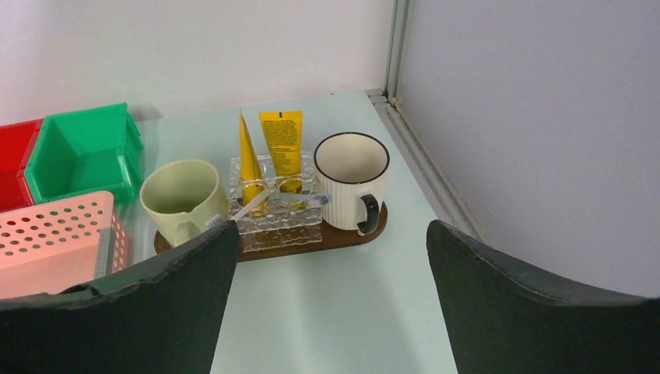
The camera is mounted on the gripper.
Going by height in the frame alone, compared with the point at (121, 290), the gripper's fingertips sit higher.
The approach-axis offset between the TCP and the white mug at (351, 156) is 8.9 inches.
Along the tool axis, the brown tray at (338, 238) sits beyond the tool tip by 5.7 inches.
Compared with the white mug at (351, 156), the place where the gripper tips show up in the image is lower.
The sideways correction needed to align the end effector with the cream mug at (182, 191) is 7.4 inches left.
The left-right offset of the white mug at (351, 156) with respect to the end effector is 1.0 inches right.
